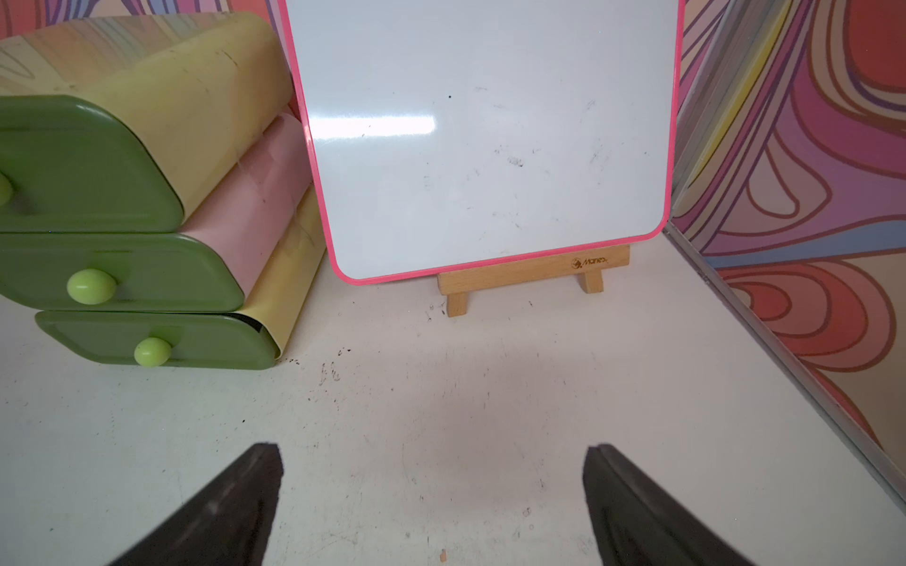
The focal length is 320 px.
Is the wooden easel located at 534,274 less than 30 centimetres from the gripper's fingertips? Yes
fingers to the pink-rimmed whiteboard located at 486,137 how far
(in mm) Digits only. 267
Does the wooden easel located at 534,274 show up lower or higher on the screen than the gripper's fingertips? Higher
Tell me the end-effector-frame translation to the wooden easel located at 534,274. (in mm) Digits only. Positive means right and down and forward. [93, 45, 219]
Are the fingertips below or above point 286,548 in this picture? Above
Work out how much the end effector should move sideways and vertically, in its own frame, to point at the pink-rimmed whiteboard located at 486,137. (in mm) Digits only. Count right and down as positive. [42, -68]
